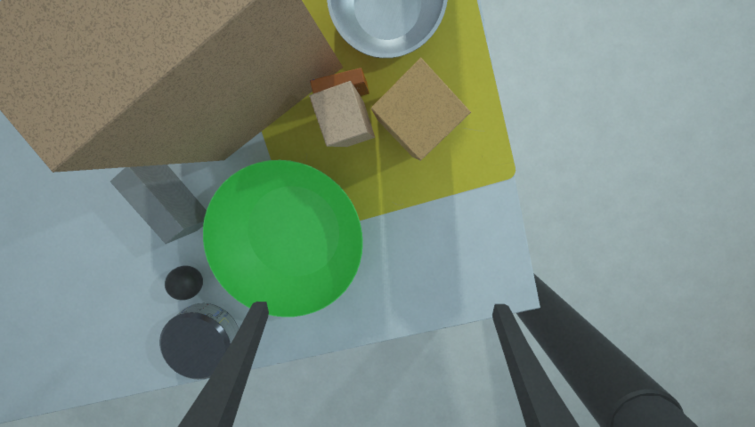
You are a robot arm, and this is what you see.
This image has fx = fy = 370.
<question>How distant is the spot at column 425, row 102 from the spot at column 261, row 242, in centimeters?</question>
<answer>25.8</answer>
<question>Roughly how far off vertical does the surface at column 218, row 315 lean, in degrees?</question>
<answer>0</answer>
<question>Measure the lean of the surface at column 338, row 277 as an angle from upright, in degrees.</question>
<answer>37</answer>
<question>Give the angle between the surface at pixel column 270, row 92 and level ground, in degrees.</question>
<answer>90</answer>
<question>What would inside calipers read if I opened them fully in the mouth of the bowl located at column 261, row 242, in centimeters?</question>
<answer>16.8</answer>
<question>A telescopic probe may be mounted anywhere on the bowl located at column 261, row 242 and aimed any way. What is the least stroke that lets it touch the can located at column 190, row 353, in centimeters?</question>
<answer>4.9</answer>
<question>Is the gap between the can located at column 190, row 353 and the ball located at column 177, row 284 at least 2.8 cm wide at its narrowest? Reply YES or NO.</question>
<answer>NO</answer>
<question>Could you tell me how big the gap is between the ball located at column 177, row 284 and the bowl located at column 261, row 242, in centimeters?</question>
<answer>3.9</answer>
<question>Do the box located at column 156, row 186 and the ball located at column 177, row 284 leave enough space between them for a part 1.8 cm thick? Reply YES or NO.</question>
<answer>YES</answer>
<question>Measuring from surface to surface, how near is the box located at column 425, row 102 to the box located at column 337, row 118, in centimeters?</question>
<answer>0.8</answer>
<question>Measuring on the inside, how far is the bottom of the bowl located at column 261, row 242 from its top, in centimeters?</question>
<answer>4.4</answer>
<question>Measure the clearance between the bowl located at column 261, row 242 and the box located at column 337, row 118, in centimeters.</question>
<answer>3.2</answer>
